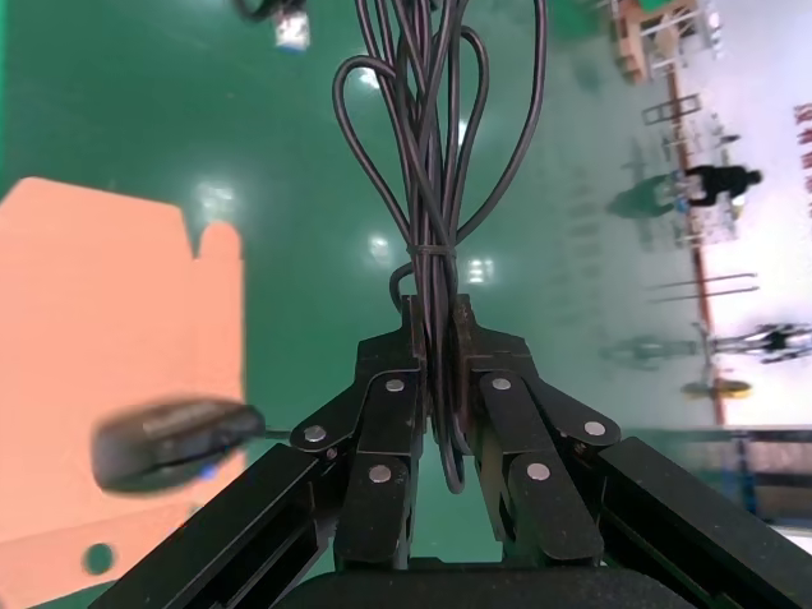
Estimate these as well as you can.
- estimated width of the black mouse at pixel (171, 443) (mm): 81
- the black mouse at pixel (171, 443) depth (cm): 53.3
